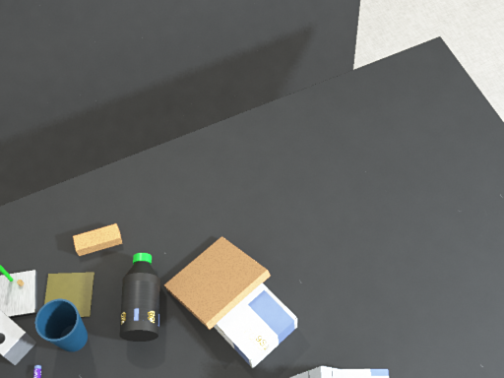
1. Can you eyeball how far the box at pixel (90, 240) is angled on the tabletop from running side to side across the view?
around 17°
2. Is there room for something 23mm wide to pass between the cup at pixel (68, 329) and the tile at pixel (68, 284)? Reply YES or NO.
NO
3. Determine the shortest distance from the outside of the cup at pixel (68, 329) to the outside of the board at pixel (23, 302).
around 54mm
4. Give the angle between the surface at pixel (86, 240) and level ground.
around 1°
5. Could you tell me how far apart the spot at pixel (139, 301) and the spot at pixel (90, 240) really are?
around 165mm
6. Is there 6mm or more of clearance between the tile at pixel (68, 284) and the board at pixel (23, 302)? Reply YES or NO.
YES
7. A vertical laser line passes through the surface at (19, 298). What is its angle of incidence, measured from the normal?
around 0°
